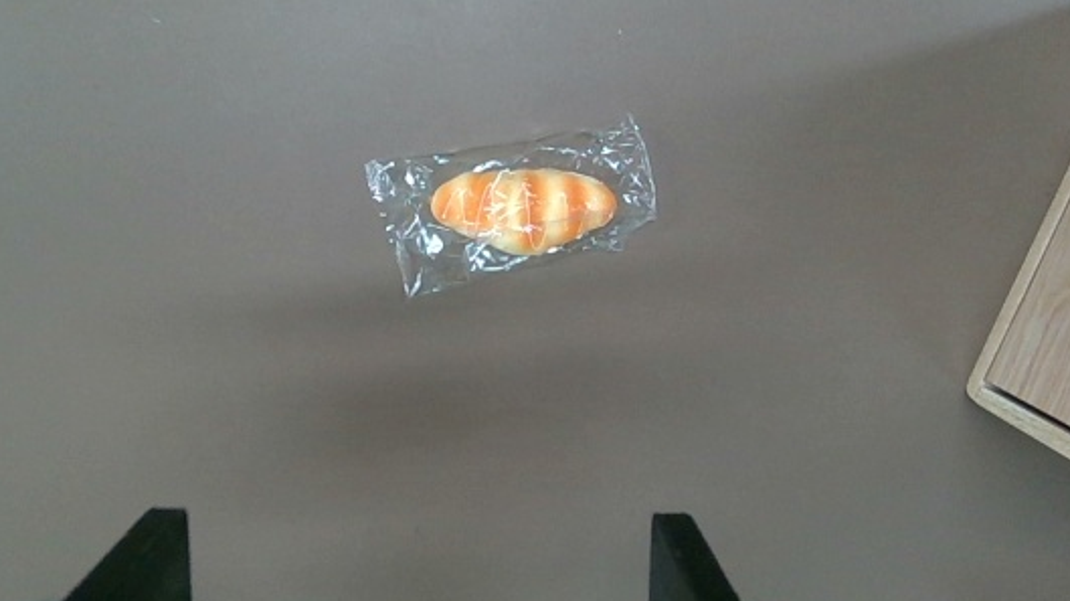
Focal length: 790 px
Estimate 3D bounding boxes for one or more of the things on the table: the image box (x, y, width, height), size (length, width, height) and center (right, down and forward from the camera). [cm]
- plastic wrapped bread: [366, 115, 289, 182]; [20.0, 9.9, 1.7]; [-1.3, -6.8, 56.8] cm

